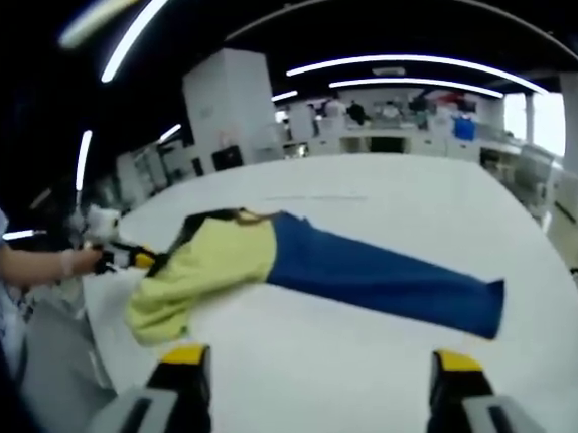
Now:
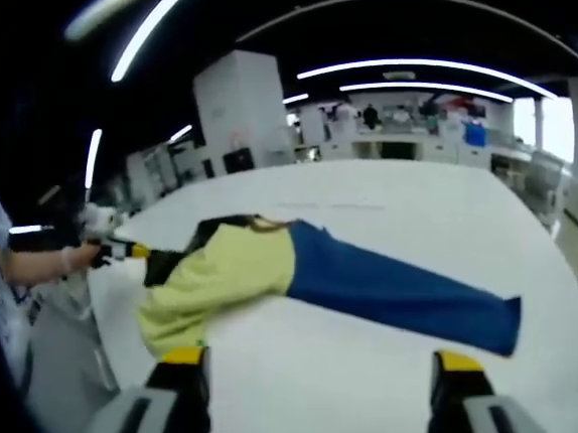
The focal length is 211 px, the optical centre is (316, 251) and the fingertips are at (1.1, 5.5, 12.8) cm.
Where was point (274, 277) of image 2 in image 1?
[255, 265]
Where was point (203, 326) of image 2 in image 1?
[187, 314]
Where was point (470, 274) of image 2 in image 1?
[453, 260]
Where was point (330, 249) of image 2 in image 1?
[309, 238]
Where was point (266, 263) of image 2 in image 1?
[248, 253]
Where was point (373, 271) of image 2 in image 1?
[353, 258]
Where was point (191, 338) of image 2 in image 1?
[176, 326]
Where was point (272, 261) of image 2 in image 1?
[254, 251]
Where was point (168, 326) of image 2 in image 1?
[154, 315]
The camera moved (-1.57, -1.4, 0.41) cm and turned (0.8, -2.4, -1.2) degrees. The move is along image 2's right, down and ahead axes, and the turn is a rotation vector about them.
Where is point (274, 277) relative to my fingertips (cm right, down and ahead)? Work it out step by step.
In image 1: (255, 265)
Lens distortion: small
Without the rotation = (255, 265) rotated by (-0.8, 2.4, 1.2) degrees = (264, 267)
Parallax in x = 264 - 274 = -10 px
Pixels from centre = 264 - 316 = -52 px
Depth = (focal length * move right - pixels from centre * move ahead) / parallax = (211 * (-1.57) - (-52) * 0.41) / (-10) = (-331.27 - (-21.32)) / (-10) = -309.95 / (-10) = 31.0 cm
Right of the camera = (x - centre x) * depth / focal length = (274 - 316) * 31.0 / 211 = -6.2 cm
Down from the camera = (y - centre y) * depth / focal length = (277 - 251) * 31.0 / 211 = 3.8 cm
Offset = (right, down, depth) - fingertips = (-6.2, 3.8, 31.0) - (1.1, 5.5, 12.8) = (-7.3, -1.7, 18.2) cm
Would closing now pinch that exact spot? no
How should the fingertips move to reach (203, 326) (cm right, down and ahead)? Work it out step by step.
In image 1: (187, 314)
Lens distortion: large, but it mostly cancels out here
Without the rotation = (187, 314) rotated by (-0.8, 2.4, 1.2) degrees = (197, 313)
Parallax in y = 313 - 326 = -13 px
Pixels from centre = 313 - 251 = 62 px
Depth = (focal length * move down - pixels from centre * move ahead) / parallax = (211 * (-1.4) - 62 * 0.41) / (-13) = (-295.4 - 25.42) / (-13) = -320.82 / (-13) = 24.7 cm
Right of the camera ≈ -15.6 cm
Down from the camera ≈ 10.3 cm
Offset = (right, down, depth) - fingertips = (-15.6, 10.3, 24.7) - (1.1, 5.5, 12.8) = (-16.7, 4.8, 11.9) cm
Would closing now pinch that exact spot? no
